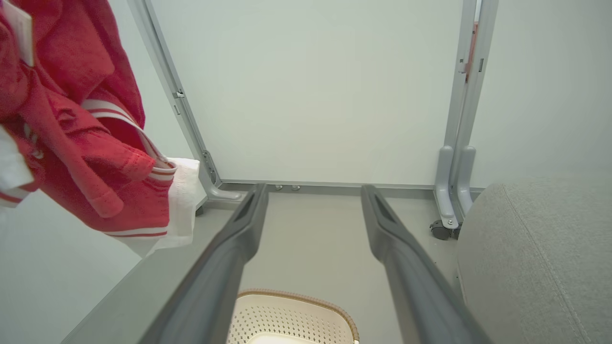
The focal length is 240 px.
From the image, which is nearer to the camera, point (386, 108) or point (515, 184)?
point (515, 184)

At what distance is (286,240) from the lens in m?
0.836

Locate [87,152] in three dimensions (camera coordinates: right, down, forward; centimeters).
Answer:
(-13.3, -1.1, 13.9)

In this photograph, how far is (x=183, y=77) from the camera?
2.928 ft

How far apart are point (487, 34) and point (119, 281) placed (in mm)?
1229

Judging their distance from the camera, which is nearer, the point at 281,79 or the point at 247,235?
the point at 247,235

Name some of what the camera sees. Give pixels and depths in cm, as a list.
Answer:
- jersey (86, 157): 13.8 cm

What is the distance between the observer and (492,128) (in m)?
0.695

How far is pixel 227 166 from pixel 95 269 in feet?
1.905

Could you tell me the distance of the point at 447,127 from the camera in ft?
2.415

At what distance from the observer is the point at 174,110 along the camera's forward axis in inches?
33.16

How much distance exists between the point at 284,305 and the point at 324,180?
539 mm

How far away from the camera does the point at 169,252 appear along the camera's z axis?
0.861m

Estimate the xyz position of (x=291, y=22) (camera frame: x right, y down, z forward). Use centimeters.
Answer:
(-4.1, -44.7, 69.8)

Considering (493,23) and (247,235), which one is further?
(493,23)

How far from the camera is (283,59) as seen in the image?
2.499ft

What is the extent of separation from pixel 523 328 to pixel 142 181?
17.08 inches

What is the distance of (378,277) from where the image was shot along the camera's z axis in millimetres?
658
